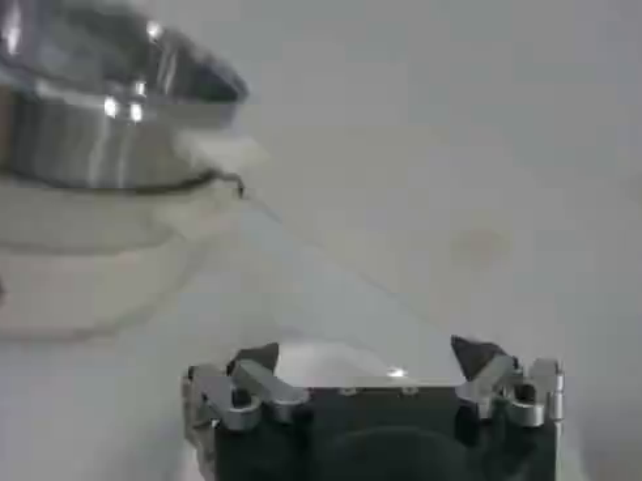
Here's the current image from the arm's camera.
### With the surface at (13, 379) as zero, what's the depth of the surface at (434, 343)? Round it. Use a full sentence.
Along the optical axis, the surface at (434, 343) is offset behind the surface at (13, 379) by 31 centimeters.

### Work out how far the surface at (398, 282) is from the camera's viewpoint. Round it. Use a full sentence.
Looking through the camera, the surface at (398, 282) is about 65 centimeters away.

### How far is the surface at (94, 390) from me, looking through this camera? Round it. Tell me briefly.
The camera depth at the surface at (94, 390) is 33 centimeters.

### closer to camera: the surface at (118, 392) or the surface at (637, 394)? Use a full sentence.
Comparing how far the surface at (118, 392) and the surface at (637, 394) are from the camera, the nearer is the surface at (118, 392).

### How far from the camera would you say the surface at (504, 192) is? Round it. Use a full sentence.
The surface at (504, 192) appears at a camera distance of 56 centimeters.

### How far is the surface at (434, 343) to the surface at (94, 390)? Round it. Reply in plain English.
Straight-line distance, the surface at (434, 343) to the surface at (94, 390): 45 centimeters.

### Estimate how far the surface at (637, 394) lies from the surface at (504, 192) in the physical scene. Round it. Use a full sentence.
The distance of the surface at (504, 192) from the surface at (637, 394) is about 34 centimeters.

